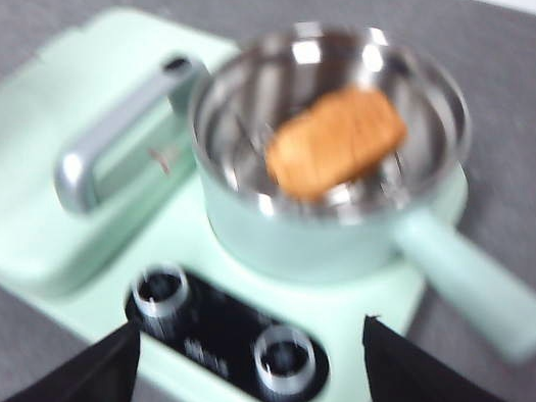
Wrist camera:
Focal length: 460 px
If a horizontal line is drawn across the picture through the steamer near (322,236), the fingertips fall below it.
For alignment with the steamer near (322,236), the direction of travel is right.
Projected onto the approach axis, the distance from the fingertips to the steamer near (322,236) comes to 11.7 centimeters.
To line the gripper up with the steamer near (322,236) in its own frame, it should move 3.7 centimeters right and 2.1 centimeters down.
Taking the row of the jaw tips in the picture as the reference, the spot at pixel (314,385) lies below it.
